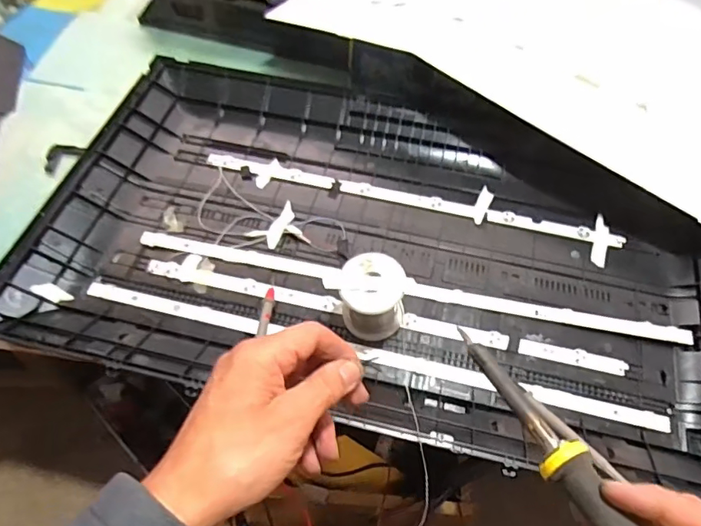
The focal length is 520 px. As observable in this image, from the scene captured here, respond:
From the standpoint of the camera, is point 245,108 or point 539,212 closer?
point 539,212

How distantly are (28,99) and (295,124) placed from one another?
34.6 cm

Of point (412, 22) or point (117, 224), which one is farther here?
point (412, 22)

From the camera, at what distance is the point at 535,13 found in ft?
2.345

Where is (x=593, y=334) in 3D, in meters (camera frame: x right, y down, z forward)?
(0.246, 0.072, 0.512)

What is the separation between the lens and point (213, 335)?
51.4 centimetres

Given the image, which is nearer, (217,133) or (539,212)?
(539,212)

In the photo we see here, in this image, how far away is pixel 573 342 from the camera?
51.0cm

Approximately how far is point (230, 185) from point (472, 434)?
0.390m

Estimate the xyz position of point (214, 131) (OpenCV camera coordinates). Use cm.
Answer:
(-17.1, -16.5, 67.6)

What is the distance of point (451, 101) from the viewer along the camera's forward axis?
713mm

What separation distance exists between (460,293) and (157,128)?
1.384 feet

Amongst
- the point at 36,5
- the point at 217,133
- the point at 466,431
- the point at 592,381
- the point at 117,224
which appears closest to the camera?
the point at 466,431

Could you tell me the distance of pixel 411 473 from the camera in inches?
24.42

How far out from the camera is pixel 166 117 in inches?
26.41

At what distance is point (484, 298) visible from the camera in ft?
1.755

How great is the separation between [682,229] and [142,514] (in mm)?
579

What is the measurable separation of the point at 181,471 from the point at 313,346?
3.92 inches

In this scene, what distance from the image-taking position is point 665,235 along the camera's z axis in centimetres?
56.7

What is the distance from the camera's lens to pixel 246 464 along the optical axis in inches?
10.07

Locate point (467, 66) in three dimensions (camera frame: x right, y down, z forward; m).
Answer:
(0.142, -0.233, 0.627)

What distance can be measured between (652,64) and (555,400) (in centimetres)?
45.7

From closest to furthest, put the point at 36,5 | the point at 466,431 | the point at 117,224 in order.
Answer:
the point at 466,431 → the point at 117,224 → the point at 36,5
